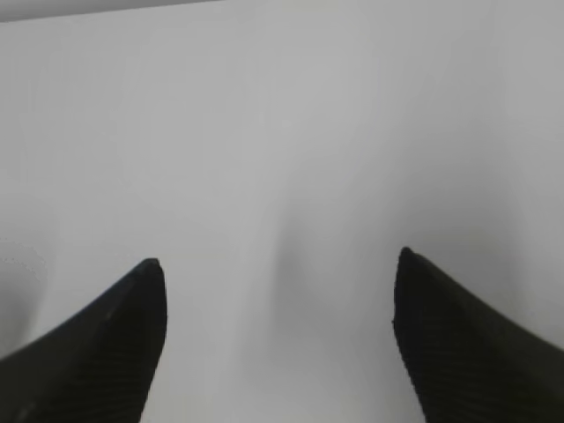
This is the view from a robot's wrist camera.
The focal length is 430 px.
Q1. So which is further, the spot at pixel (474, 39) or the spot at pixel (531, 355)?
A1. The spot at pixel (474, 39)

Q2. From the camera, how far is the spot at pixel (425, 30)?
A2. 278 mm

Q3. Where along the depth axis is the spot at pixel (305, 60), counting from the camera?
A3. 283 mm

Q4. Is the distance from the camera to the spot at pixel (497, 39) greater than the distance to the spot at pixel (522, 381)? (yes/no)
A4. Yes

